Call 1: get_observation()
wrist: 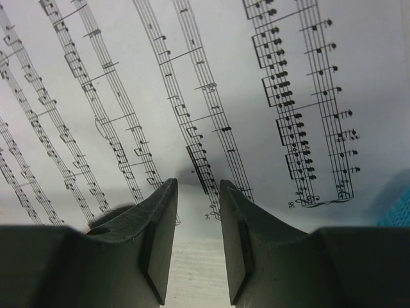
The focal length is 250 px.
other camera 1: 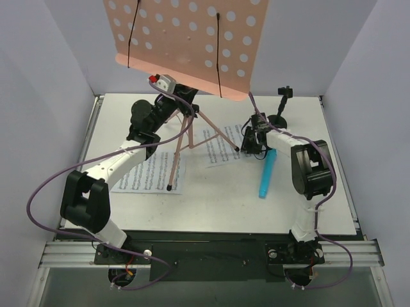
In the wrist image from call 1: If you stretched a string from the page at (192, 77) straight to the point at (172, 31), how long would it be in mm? roughly 24 millimetres
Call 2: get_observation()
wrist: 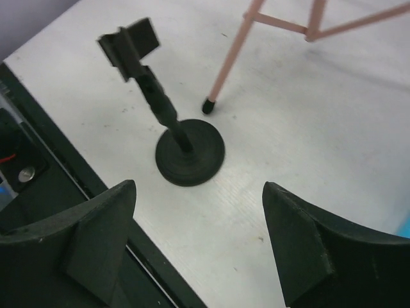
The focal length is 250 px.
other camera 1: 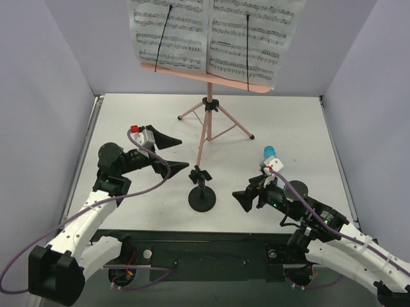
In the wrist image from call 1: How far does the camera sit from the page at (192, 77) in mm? It's roughly 131 millimetres from the lens.
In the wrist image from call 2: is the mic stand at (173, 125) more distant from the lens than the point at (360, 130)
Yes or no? No.
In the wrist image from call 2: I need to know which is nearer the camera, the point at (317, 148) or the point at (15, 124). the point at (317, 148)
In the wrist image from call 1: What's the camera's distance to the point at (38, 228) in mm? The depth is 34 millimetres.
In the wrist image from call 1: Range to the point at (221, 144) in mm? About 139 millimetres.
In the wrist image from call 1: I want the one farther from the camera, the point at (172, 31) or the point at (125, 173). That would be the point at (125, 173).
